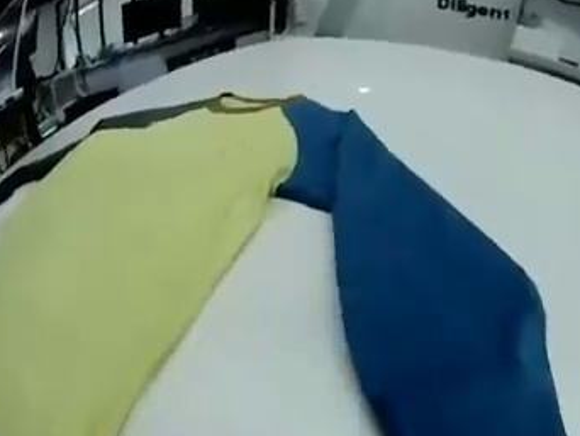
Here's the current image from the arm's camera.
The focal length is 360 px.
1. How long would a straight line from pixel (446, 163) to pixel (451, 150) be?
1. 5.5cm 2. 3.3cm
2
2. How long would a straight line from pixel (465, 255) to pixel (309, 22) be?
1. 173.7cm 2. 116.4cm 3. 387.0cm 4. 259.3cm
4
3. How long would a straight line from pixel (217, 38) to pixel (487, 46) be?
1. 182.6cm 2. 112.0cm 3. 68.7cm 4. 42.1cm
1
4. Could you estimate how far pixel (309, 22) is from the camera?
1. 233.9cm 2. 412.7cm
1
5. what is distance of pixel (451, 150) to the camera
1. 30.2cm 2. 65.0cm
1
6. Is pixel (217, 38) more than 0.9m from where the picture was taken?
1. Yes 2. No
1
